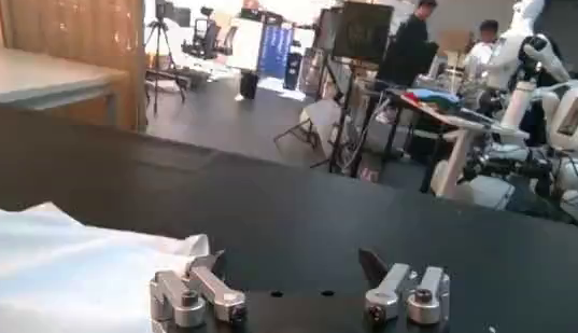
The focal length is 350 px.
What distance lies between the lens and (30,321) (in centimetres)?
23.4

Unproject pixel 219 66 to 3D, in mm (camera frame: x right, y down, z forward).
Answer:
(-1107, -1575, 5531)

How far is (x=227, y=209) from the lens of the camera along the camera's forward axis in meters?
0.45

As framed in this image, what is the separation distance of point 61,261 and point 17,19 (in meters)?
1.53

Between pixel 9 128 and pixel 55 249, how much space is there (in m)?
0.39

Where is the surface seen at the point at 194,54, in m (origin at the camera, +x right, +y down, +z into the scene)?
(-1.479, -1.741, 5.448)

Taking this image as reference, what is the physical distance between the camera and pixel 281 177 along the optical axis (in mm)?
578

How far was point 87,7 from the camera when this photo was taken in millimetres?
1291

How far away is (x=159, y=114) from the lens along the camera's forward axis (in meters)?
3.76

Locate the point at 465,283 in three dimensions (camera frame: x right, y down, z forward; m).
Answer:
(0.196, 0.130, 0.392)

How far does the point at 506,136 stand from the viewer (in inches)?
59.69

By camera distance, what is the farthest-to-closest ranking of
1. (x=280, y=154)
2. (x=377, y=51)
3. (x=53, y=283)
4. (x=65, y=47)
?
(x=280, y=154) > (x=377, y=51) > (x=65, y=47) > (x=53, y=283)

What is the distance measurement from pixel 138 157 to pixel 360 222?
0.35 metres

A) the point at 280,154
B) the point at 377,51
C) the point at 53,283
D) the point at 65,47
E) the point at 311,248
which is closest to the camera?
the point at 53,283

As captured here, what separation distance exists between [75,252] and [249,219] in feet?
0.64

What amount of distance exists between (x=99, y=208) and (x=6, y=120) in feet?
1.18

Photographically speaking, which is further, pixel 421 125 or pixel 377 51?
pixel 421 125

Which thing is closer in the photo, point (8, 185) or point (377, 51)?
point (8, 185)

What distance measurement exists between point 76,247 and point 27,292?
61mm

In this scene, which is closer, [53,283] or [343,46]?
[53,283]

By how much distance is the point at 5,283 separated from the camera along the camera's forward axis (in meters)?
0.26

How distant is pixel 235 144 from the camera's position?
333.4cm

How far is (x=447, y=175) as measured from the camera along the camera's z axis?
5.618 ft
